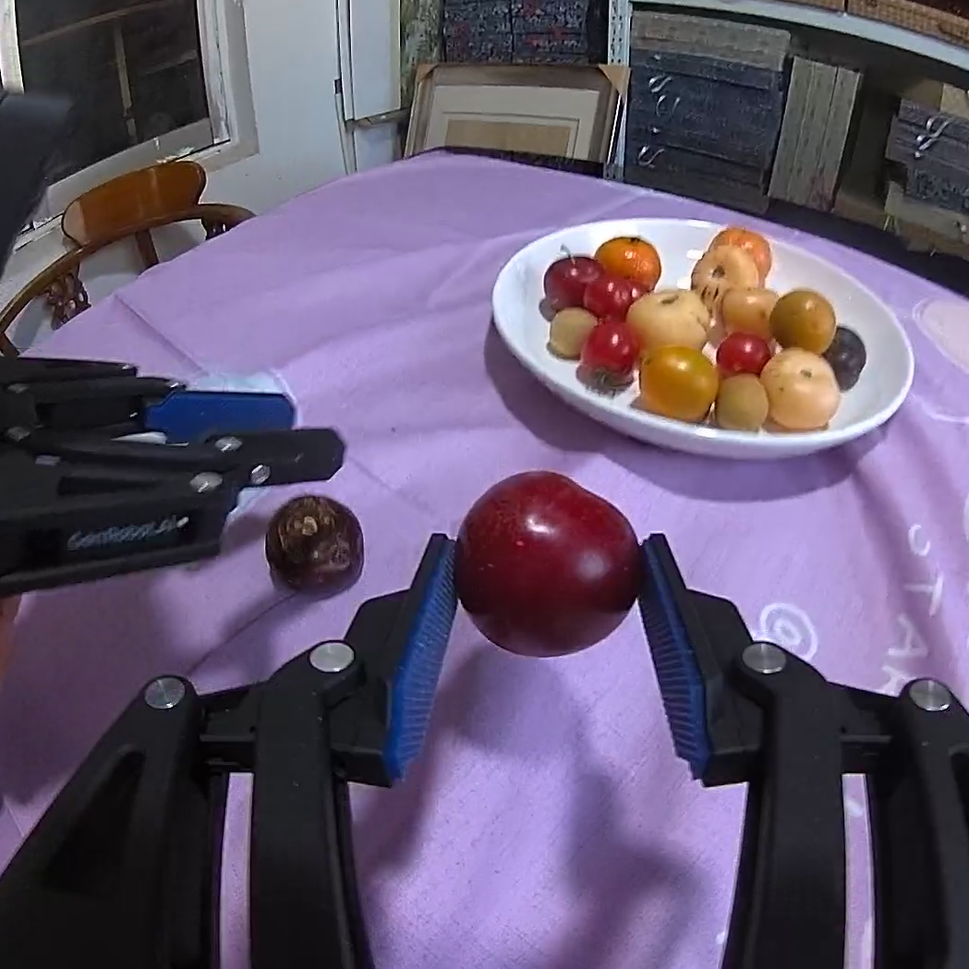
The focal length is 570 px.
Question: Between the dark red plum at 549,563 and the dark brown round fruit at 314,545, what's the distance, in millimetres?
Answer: 130

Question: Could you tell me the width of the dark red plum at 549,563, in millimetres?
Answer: 41

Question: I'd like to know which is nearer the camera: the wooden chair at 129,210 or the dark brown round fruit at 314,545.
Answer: dark brown round fruit

